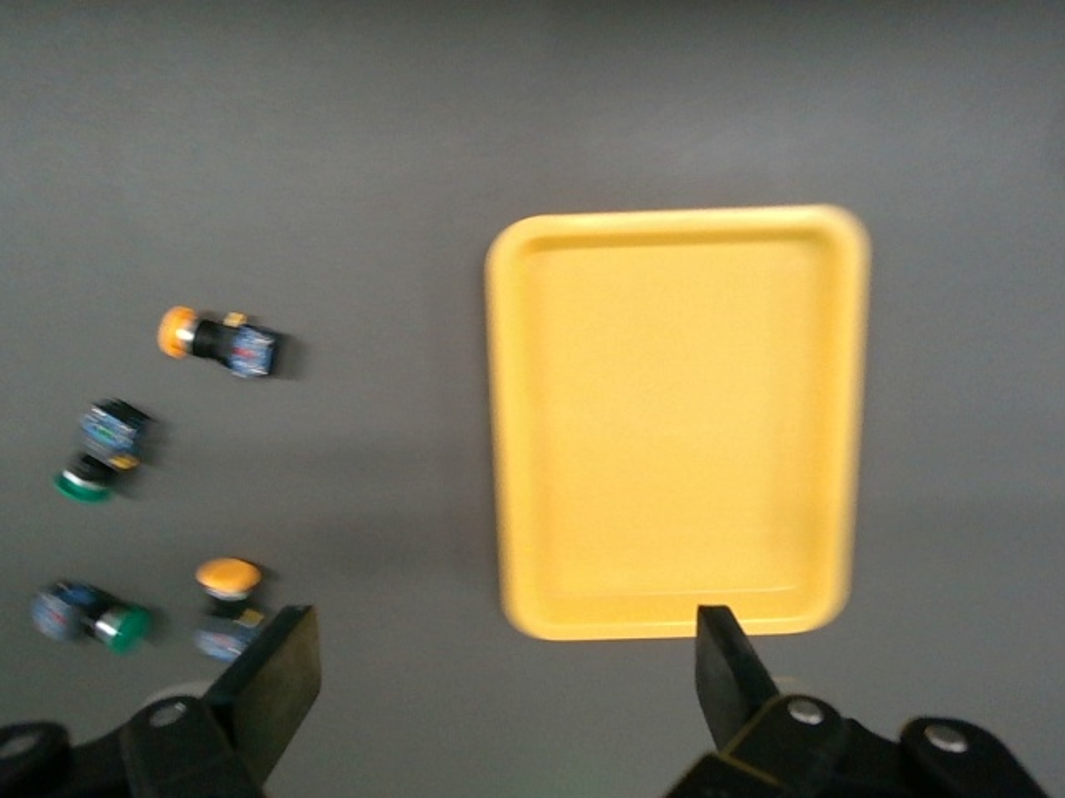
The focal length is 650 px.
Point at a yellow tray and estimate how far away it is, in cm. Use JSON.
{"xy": [674, 418], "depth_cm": 51.0}
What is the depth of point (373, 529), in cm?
54.1
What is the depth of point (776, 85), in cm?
45.9
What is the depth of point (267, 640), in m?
0.132
